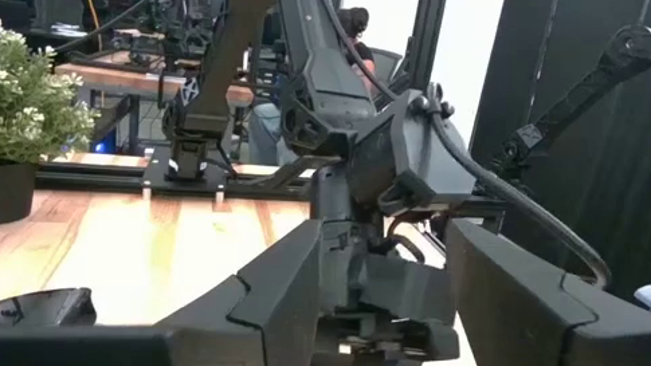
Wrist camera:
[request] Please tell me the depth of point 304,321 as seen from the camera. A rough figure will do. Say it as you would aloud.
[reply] eight centimetres
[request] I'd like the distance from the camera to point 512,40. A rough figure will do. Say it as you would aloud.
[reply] two hundred fifty-eight centimetres
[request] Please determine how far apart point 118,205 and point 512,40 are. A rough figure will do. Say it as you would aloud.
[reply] two hundred sixty centimetres
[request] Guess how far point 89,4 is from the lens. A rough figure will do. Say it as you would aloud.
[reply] three hundred fifty-one centimetres
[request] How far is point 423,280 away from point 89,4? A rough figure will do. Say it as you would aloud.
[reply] four hundred seven centimetres
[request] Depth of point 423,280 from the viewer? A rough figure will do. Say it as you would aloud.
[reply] twenty-five centimetres
